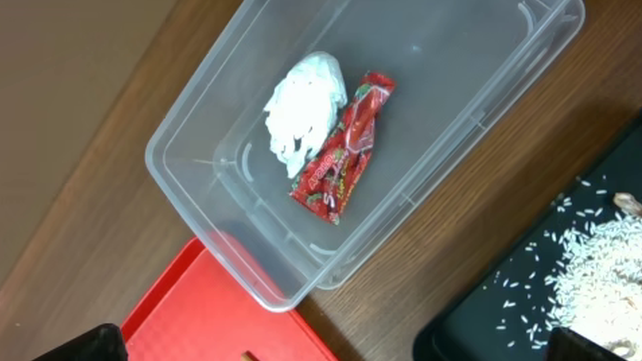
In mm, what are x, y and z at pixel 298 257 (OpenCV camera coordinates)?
(-21, 73, 411)

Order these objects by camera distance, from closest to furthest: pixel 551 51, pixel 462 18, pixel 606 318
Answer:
pixel 606 318 → pixel 551 51 → pixel 462 18

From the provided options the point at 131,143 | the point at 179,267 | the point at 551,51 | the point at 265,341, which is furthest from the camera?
the point at 131,143

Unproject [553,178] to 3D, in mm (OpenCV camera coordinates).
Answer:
(182, -2, 334)

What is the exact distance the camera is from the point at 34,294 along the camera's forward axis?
0.573 meters

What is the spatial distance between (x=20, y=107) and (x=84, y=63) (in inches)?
3.03

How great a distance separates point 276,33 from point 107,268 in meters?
0.346

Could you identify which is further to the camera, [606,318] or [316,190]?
[316,190]

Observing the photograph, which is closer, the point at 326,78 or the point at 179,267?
the point at 326,78

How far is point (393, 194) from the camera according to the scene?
285mm

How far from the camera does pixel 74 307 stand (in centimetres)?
54.3

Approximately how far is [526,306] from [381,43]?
0.252 metres

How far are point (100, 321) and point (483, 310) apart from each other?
0.438 meters

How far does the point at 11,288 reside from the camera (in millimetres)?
591

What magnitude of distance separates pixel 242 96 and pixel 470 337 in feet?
0.965

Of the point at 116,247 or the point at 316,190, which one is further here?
the point at 116,247

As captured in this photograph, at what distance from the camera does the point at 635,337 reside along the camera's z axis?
302 mm

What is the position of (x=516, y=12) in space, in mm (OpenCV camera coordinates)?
(157, -135, 346)

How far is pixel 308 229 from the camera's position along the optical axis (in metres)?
0.410

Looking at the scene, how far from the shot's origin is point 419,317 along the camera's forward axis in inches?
14.66

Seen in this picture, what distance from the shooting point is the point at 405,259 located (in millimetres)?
379

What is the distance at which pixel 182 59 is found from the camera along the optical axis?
0.488 m

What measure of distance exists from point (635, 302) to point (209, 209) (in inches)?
13.29
